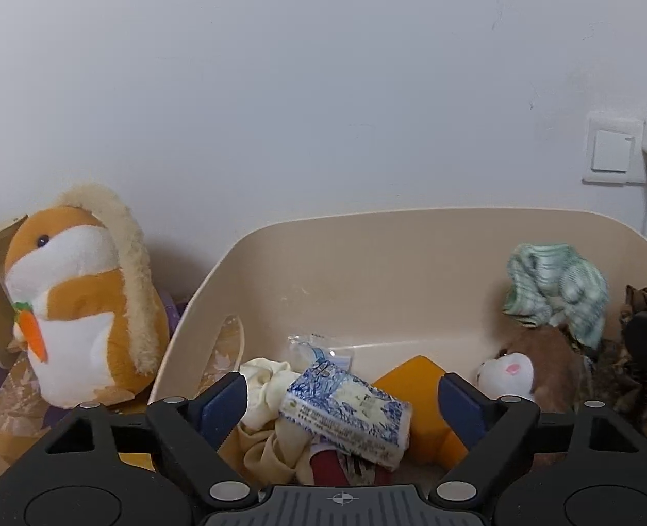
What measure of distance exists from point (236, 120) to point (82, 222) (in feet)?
0.548

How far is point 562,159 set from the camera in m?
0.373

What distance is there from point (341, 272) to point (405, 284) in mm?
50

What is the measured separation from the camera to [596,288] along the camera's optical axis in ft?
0.527

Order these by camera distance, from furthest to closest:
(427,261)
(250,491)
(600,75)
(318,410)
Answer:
1. (600,75)
2. (427,261)
3. (318,410)
4. (250,491)

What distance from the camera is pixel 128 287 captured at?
0.793 ft

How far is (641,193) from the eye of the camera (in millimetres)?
396

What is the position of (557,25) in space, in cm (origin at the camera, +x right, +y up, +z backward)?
(24.2, 26.0, -29.4)

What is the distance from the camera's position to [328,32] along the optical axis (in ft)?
0.991

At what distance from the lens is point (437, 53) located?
1.033 feet

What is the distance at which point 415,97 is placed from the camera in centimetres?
33.6

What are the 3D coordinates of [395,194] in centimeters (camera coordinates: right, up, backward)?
(7.3, 7.0, -38.5)

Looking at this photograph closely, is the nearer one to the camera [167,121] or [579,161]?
[167,121]

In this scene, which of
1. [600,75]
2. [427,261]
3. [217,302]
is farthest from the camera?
[600,75]

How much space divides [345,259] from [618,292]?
215mm

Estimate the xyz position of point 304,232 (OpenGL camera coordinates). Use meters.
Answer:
(-0.013, 0.022, -0.269)

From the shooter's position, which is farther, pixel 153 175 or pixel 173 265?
pixel 173 265

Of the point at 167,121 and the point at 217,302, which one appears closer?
the point at 217,302

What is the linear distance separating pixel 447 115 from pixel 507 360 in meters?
0.250

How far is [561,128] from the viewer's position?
1.161 ft

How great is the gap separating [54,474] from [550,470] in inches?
3.81

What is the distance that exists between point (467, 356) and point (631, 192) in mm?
367

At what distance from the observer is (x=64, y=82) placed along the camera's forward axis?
0.291 metres
